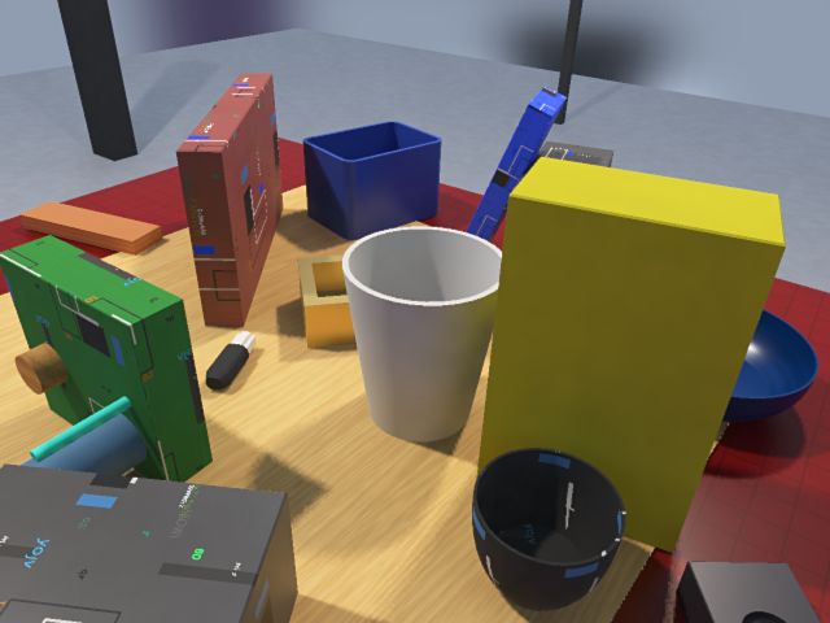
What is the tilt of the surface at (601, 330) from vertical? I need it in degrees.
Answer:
0°
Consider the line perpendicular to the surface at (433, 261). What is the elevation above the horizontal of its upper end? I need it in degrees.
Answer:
8°
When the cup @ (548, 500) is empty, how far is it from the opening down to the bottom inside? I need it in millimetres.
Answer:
39 millimeters
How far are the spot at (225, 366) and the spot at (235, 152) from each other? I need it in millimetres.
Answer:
137 millimeters
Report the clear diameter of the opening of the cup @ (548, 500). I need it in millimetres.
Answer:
58 millimeters
